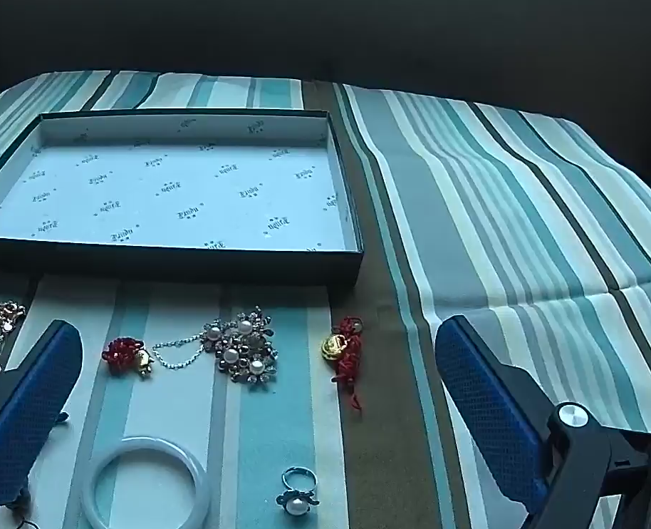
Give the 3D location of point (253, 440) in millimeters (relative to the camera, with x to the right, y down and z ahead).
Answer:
(-37, 102, 234)

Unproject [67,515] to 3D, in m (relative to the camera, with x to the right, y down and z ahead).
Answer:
(-0.131, 0.144, 0.179)

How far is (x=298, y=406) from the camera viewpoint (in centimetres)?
25.3

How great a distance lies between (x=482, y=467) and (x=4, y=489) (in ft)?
0.807

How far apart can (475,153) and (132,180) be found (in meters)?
0.399

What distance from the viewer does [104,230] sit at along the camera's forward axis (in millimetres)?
331

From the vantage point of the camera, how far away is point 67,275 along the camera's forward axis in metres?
0.292

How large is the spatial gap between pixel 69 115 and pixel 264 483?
422 mm

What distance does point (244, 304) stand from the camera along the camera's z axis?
0.301 meters

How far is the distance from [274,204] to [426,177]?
0.544 feet

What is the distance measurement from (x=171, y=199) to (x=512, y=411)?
35.1 centimetres

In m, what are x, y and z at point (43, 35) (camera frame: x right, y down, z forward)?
(-0.615, -0.497, 0.717)

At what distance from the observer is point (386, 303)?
31.5cm

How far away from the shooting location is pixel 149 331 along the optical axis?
274 mm

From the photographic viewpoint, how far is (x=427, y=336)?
0.298 meters

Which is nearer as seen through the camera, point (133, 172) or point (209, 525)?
point (209, 525)

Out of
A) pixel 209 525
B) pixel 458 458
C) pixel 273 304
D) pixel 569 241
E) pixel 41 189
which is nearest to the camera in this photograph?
pixel 209 525

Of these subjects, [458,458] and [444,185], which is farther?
[444,185]

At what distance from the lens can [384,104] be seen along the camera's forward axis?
59.4 centimetres

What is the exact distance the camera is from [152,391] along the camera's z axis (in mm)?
245

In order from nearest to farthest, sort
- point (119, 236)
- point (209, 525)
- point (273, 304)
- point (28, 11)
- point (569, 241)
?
point (209, 525), point (273, 304), point (119, 236), point (569, 241), point (28, 11)

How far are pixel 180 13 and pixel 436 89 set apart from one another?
565mm

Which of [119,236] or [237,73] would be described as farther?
[237,73]
